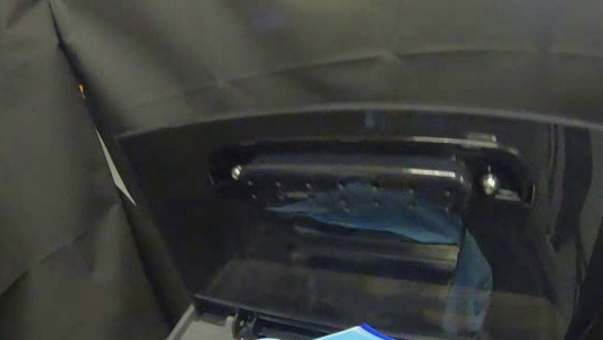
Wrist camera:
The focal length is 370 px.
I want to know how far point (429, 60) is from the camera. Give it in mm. Somewhere near 630 millimeters.
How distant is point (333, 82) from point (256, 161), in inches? Just about 19 inches.
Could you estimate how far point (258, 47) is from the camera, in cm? 64 centimeters or so.
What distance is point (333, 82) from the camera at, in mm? About 667 millimeters from the camera.
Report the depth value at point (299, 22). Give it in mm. Looks like 621 millimeters.
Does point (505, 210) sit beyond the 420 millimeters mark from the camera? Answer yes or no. no
